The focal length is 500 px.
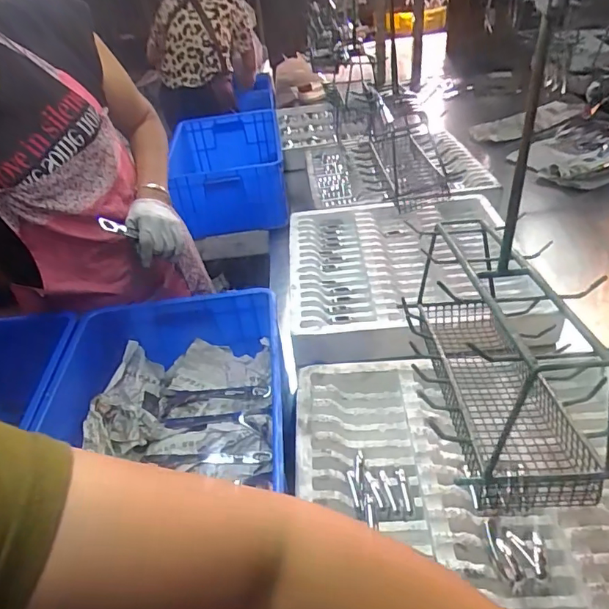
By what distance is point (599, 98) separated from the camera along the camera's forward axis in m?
1.85

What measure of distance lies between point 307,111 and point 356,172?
78.7 centimetres

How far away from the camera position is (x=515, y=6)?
2364 millimetres

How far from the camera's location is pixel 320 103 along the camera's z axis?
2.17 meters

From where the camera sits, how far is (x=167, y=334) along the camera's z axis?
0.93 meters

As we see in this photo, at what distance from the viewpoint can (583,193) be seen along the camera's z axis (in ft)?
4.96

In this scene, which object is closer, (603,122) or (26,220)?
(26,220)

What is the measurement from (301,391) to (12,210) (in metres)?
0.53

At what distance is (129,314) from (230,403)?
0.25 m

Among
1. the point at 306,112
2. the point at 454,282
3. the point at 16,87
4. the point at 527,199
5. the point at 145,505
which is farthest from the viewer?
the point at 306,112

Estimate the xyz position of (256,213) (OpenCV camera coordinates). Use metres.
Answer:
(-0.140, -0.264, 1.446)

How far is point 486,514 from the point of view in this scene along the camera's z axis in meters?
0.68

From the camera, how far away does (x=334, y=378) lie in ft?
2.88

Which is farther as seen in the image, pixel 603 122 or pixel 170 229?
pixel 603 122

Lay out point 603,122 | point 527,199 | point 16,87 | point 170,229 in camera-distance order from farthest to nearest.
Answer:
point 603,122 → point 527,199 → point 170,229 → point 16,87

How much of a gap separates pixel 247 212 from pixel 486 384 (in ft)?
3.32

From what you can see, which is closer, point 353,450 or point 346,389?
point 353,450

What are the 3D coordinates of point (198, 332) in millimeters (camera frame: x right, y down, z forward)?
(-198, 53, 927)

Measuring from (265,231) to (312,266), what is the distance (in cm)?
30.5

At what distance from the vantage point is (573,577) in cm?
59.8

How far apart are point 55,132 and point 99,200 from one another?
0.407 ft

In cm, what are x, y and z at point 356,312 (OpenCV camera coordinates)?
(11.1, 1.6, 106.2)

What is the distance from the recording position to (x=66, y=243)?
2.687 feet
